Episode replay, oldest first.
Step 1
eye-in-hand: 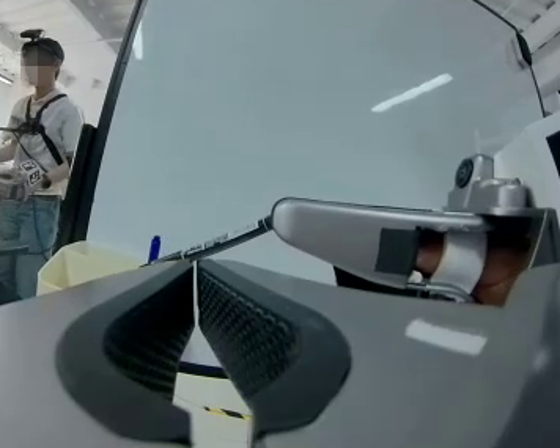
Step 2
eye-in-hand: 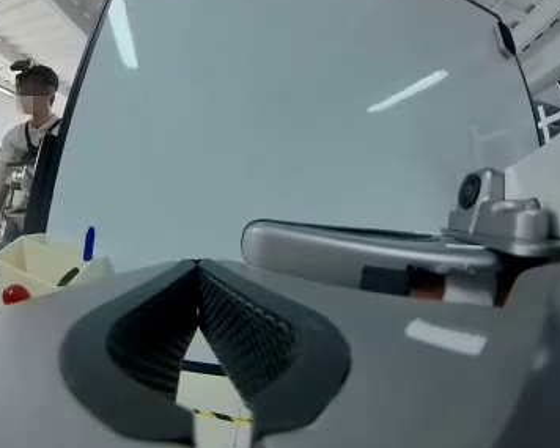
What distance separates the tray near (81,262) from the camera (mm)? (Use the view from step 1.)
Approximately 222 millimeters
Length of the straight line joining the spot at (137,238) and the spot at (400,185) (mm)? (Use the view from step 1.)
Approximately 391 millimeters
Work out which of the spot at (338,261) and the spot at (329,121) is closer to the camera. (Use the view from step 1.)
The spot at (338,261)
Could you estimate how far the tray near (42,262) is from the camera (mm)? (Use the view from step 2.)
Approximately 228 millimeters
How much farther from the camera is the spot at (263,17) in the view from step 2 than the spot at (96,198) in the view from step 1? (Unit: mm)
69 millimeters
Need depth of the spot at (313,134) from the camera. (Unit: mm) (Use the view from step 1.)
Approximately 335 millimeters
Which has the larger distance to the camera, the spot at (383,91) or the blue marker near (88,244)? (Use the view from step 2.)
The spot at (383,91)
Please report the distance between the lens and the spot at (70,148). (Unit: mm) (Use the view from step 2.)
Approximately 263 millimeters
